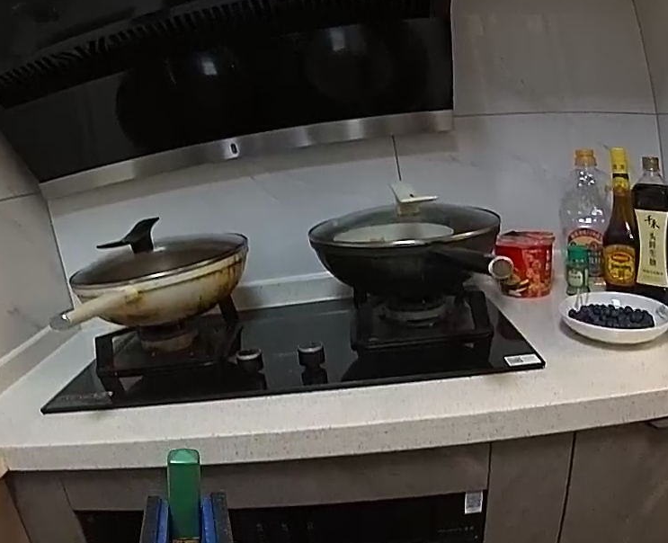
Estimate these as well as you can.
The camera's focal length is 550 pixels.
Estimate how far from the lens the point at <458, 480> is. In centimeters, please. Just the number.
67.3
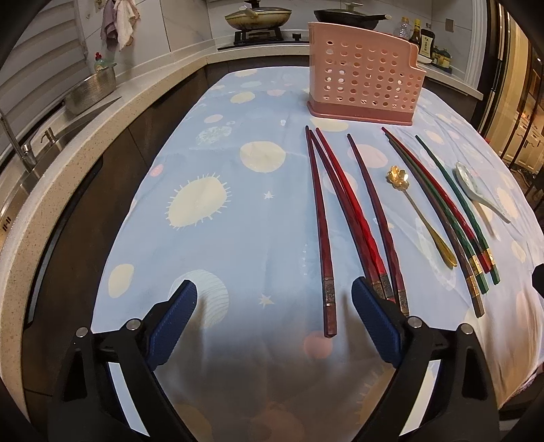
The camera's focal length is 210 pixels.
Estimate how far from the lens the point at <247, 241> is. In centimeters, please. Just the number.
16.1
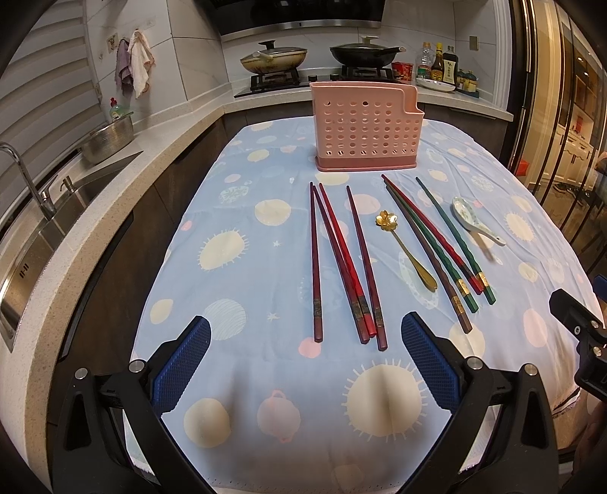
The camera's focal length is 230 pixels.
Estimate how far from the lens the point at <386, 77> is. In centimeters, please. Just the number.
85.8
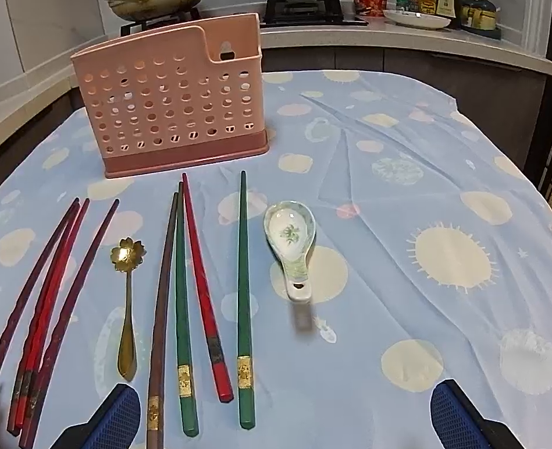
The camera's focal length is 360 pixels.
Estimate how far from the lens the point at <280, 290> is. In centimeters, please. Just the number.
22.6
